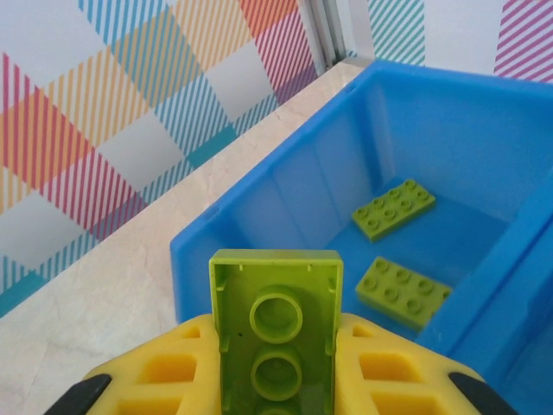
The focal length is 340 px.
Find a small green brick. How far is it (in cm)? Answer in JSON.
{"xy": [403, 294], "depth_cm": 22.8}
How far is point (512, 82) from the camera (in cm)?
19.1
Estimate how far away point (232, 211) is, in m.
0.216
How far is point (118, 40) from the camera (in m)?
0.387
